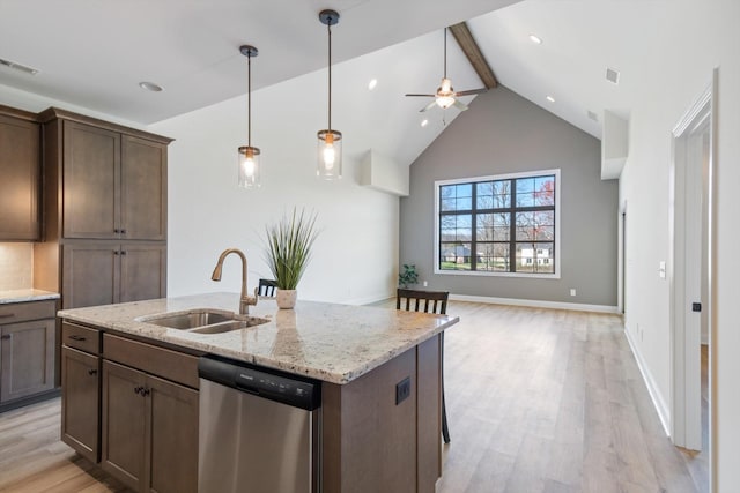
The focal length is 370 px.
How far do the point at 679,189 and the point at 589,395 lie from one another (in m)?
1.78

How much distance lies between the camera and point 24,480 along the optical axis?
1.96 metres

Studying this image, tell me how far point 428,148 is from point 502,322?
4.55m

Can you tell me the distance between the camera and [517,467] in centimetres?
212

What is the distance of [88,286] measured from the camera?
3.04 metres

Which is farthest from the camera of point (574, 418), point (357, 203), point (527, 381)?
point (357, 203)

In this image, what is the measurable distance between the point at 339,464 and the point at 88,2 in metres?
2.46

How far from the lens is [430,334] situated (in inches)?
64.7

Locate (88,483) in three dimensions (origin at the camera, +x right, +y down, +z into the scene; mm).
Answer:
(-1482, 1248, 1938)

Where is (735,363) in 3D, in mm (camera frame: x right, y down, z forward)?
(1374, 439, 1383)

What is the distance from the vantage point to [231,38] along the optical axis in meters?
2.23

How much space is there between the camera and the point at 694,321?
226 cm

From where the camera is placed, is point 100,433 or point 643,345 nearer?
point 100,433

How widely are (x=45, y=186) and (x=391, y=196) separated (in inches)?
257

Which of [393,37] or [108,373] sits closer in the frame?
[108,373]

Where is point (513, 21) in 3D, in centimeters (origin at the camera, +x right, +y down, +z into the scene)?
(176, -276, 450)

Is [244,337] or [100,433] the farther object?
[100,433]

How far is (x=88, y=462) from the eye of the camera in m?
2.12

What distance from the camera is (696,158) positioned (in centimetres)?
227

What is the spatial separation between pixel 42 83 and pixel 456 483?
4.01m

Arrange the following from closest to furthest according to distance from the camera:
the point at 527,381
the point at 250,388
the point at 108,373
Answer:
the point at 250,388 → the point at 108,373 → the point at 527,381

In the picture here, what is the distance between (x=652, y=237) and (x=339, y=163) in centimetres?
271

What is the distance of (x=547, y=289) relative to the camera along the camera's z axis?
738cm
